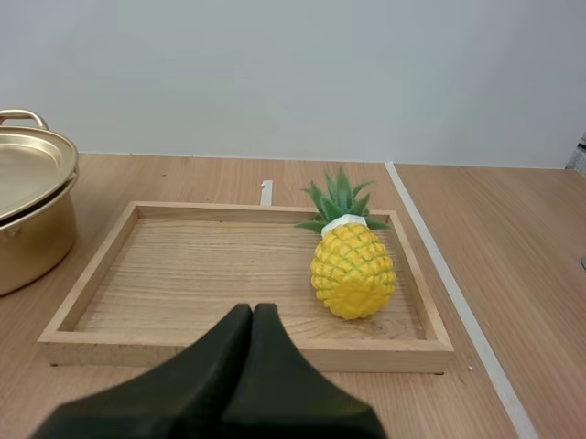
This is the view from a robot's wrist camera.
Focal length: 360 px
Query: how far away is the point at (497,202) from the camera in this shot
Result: Around 42.0 cm
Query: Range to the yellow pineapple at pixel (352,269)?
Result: Around 22.8 cm
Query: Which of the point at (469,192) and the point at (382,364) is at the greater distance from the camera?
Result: The point at (469,192)
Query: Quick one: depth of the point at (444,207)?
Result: Around 40.7 cm
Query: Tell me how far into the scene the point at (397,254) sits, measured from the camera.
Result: Around 31.9 cm
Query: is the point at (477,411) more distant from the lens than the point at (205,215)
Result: No
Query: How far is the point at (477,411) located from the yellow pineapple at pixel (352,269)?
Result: Around 11.5 cm
